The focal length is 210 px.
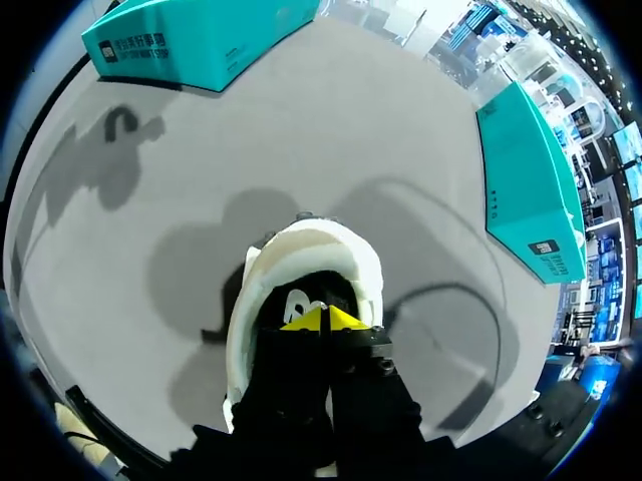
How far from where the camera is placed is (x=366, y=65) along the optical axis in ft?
0.869

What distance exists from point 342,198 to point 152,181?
19.8cm

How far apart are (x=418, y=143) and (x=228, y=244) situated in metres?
0.258

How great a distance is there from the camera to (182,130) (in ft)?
0.579

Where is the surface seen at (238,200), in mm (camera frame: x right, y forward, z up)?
(-79, 180, 28)

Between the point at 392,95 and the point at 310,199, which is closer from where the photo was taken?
the point at 310,199

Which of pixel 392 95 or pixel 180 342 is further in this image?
pixel 392 95

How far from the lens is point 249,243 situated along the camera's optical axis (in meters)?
0.176

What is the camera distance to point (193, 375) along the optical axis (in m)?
0.136

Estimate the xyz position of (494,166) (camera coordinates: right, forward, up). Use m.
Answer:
(0.284, 0.263, 0.109)

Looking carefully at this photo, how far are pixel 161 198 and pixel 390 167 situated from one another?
0.247 meters

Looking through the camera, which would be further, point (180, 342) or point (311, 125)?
point (311, 125)

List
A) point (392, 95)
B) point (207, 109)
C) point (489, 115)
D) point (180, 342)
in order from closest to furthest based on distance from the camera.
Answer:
point (180, 342) < point (207, 109) < point (392, 95) < point (489, 115)

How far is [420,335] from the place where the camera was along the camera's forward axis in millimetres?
198

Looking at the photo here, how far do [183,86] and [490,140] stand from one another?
19.78 inches

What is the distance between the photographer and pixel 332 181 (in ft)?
0.675

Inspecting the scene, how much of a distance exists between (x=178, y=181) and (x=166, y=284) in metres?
0.098

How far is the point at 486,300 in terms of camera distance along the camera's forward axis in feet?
0.765

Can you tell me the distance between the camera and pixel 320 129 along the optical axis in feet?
0.707

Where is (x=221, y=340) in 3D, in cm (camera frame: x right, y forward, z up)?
(-9.1, 15.2, -9.5)

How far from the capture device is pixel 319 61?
24.3 centimetres

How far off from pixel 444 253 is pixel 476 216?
0.318 ft

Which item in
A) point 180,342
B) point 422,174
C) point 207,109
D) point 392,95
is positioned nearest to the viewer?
point 180,342
